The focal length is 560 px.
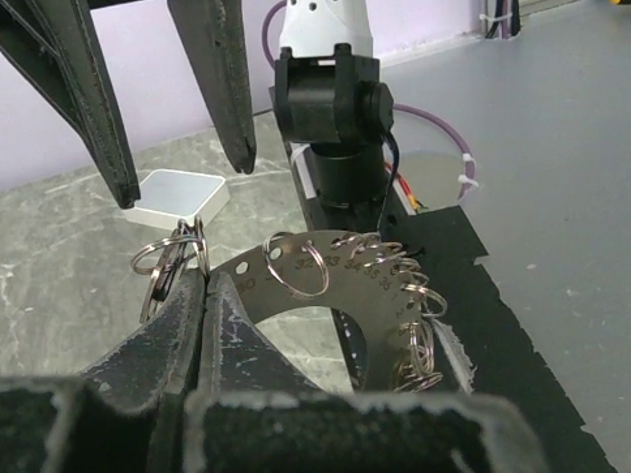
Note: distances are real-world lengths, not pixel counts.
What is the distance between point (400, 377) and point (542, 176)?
1.207 ft

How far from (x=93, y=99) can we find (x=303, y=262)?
2.88 inches

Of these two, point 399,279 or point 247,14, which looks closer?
point 399,279

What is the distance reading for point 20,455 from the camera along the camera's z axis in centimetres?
3.0

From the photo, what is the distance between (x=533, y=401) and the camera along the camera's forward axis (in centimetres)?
35.7

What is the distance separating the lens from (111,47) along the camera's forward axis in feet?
2.229

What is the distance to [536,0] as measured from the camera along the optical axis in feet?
2.579

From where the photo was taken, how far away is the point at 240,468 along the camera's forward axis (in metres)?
0.031

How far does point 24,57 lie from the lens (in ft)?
0.510

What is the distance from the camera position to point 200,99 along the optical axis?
2.452ft

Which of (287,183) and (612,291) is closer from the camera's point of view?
(612,291)

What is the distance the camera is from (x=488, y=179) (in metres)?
0.525

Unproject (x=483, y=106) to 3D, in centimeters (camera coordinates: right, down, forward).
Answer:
(17.4, -13.8, 62.0)

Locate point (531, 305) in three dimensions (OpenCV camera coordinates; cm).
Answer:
(14.5, 4.7, 41.1)

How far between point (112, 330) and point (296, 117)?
0.781 ft

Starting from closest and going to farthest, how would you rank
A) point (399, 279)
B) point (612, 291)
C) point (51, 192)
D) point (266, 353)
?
point (266, 353) → point (399, 279) → point (612, 291) → point (51, 192)

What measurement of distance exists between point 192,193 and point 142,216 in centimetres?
5.9
